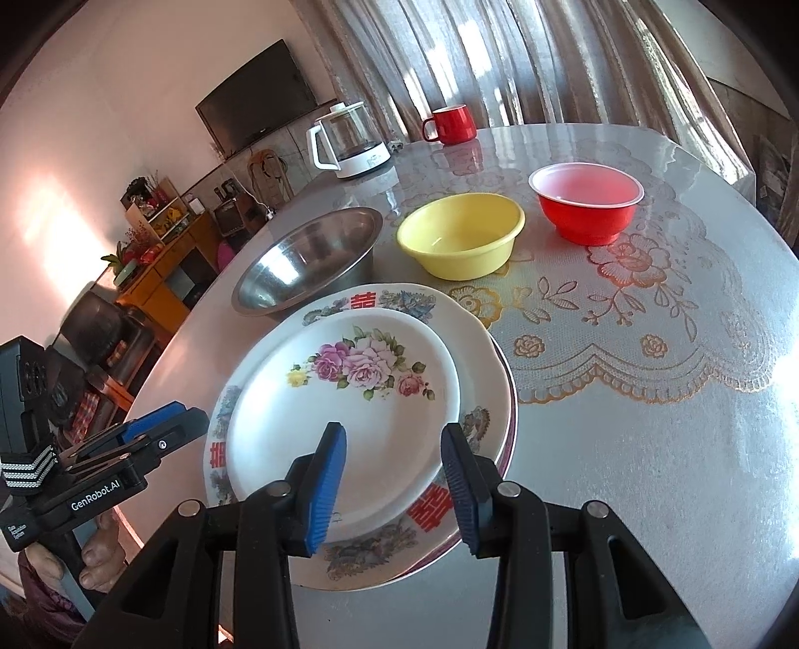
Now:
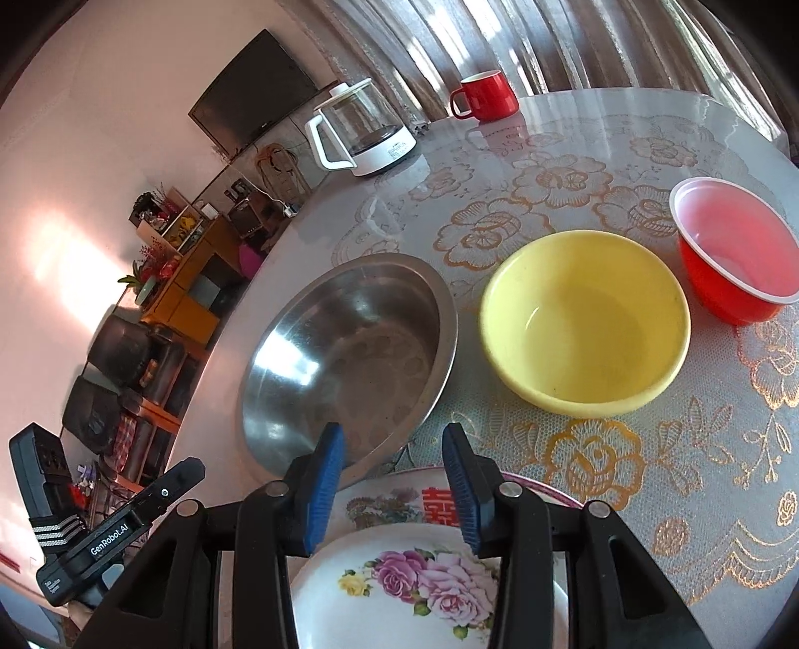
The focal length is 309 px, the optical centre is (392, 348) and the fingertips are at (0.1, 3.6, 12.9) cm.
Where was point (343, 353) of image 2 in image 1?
[314, 273]
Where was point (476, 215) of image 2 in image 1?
[419, 201]
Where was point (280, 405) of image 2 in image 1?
[271, 287]
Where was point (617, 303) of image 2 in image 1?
[493, 234]
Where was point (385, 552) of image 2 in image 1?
[323, 347]
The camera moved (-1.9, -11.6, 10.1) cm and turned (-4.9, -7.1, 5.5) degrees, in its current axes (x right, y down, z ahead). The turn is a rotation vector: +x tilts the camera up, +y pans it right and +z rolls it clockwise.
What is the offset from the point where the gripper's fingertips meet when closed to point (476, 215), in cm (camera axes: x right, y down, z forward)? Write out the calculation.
Same point in image 1: (419, 201)
Lens distortion: too large to triangulate
Depth: about 27.6 cm
Right of the camera: about 8.3 cm
Down from the camera: about -13.1 cm
From the fingertips = (right, down, depth) - fingertips = (8.3, -13.1, 27.6) - (0.1, 3.6, 12.9) = (8.2, -16.7, 14.7) cm
Between the fingers? no
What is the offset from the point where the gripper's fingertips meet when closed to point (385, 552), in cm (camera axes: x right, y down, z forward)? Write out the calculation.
Same point in image 1: (323, 347)
Lens distortion: too large to triangulate
Depth: about 12.5 cm
Right of the camera: about -0.3 cm
Down from the camera: about 9.9 cm
From the fingertips = (right, down, depth) - fingertips = (-0.3, 9.9, 12.5) - (0.1, 3.6, 12.9) = (-0.4, 6.3, -0.4) cm
Between the fingers? no
